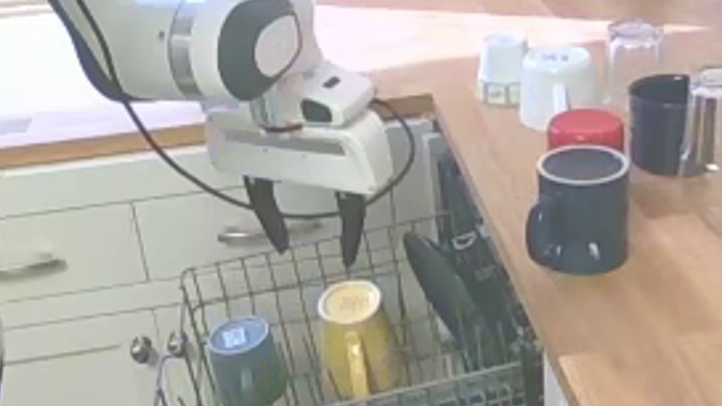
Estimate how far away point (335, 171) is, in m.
0.999
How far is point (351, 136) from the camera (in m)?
0.962
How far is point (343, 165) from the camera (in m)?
0.992
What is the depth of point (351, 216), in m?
1.036
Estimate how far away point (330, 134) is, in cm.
96.9
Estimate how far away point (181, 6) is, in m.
0.866
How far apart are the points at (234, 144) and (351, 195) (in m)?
0.133
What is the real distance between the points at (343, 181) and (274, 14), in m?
0.197
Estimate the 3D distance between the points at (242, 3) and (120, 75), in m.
0.125
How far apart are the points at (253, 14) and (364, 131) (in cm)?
16.9
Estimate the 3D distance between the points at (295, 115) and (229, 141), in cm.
11.6
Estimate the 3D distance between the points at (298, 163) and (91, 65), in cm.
22.0
